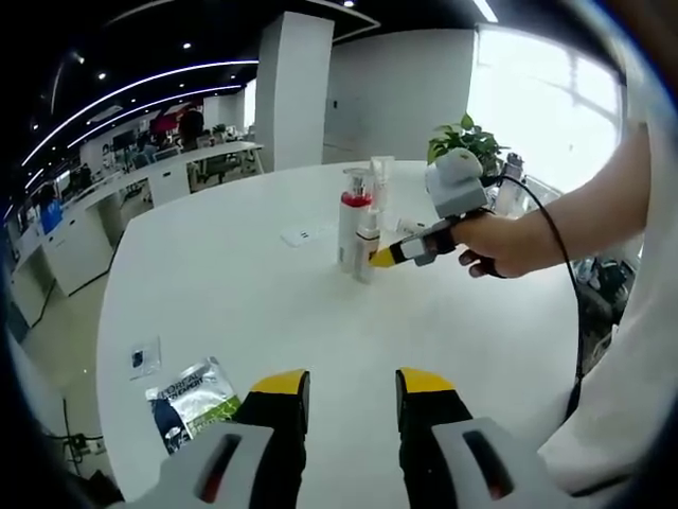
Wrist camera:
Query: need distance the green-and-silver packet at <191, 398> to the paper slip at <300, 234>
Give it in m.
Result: I get 0.369 m.
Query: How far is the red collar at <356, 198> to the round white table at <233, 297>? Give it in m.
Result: 0.235 m or so.
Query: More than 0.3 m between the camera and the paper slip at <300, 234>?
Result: yes
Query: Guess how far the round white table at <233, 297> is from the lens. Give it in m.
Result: 0.308 m.
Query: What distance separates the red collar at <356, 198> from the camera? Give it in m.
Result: Depth: 0.305 m.
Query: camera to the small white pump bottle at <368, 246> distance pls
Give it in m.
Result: Looks like 0.318 m.
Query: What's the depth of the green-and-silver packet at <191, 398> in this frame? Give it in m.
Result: 0.173 m from the camera.
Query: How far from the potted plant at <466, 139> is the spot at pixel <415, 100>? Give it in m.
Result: Somewhere around 1.952 m.
